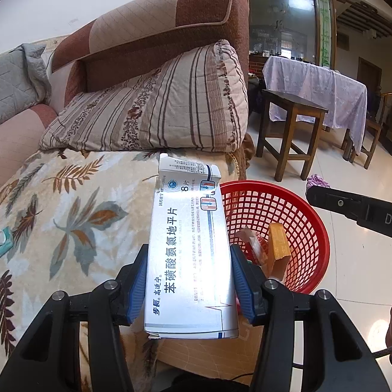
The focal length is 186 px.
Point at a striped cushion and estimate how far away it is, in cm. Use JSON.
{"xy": [162, 106], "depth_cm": 40.2}
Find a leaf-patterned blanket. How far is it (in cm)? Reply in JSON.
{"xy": [72, 217], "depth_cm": 27.6}
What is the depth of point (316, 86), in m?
1.046
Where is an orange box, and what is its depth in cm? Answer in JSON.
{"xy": [278, 241], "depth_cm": 25.6}
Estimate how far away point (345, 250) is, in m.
0.638
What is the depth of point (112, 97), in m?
0.545
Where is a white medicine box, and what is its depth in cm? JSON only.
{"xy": [189, 257], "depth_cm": 10.7}
